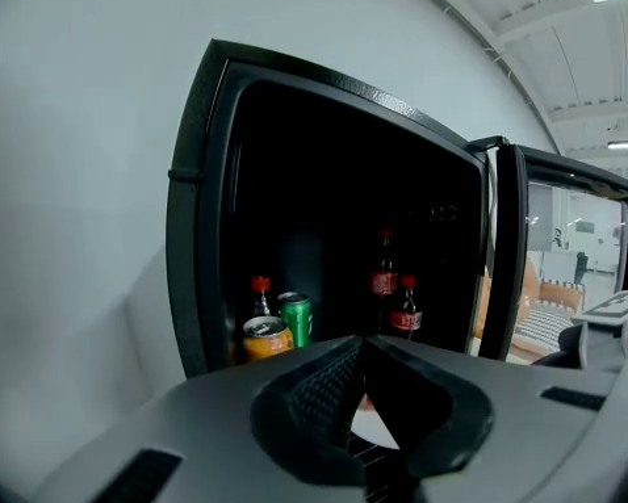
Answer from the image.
<question>What distance is the spot at pixel 355,347 from the camera at, in cm? Tell me briefly.</question>
<answer>The depth is 10 cm.</answer>
<question>How far away from the viewer does the bottles at pixel 388,281 sit, in cm? Tell me briefly. If it isn't there, say "null".</question>
<answer>It's about 35 cm away.</answer>
